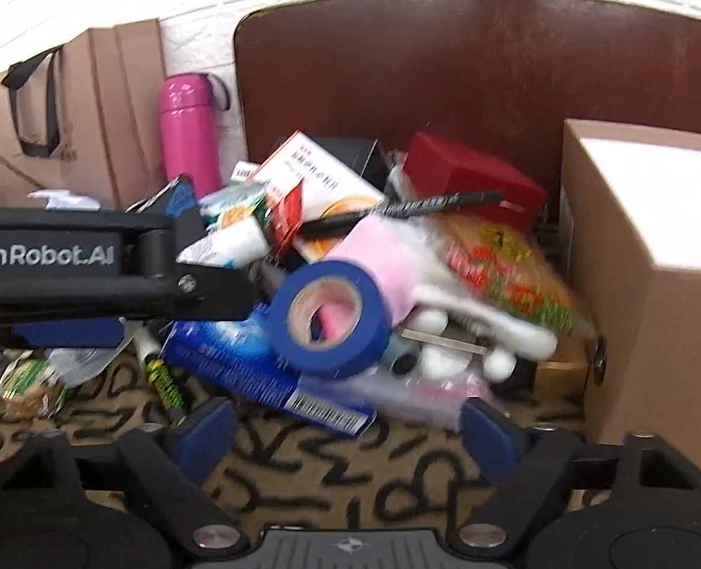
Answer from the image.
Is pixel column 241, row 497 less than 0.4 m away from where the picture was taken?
yes
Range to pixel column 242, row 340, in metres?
0.218
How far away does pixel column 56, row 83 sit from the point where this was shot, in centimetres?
44.0
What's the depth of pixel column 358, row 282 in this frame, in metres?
0.213
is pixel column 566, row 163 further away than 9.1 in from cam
yes
